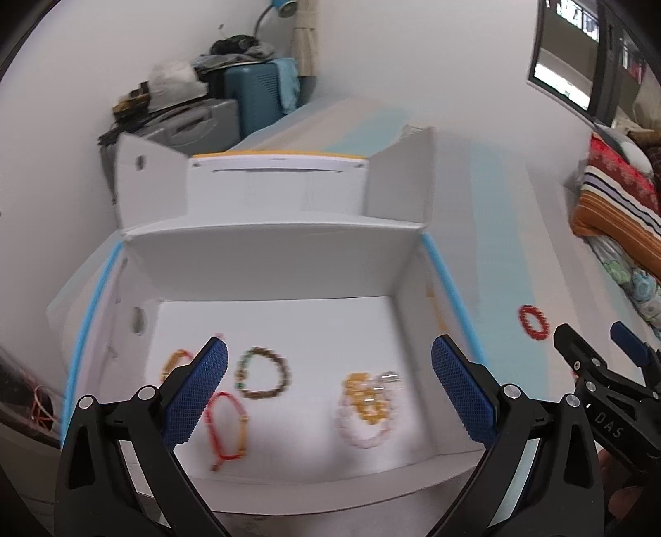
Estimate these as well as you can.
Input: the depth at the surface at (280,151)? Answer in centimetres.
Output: 42.7
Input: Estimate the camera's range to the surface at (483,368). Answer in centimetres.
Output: 7.5
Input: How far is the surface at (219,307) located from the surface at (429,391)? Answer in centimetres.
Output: 26.9
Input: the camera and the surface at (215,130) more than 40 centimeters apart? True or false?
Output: True
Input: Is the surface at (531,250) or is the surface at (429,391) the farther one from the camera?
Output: surface at (531,250)
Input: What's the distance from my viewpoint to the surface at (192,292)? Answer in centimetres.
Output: 28.7
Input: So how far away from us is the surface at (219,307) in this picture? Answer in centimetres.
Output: 30.1
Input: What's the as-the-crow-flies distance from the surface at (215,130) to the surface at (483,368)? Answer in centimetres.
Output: 86.0
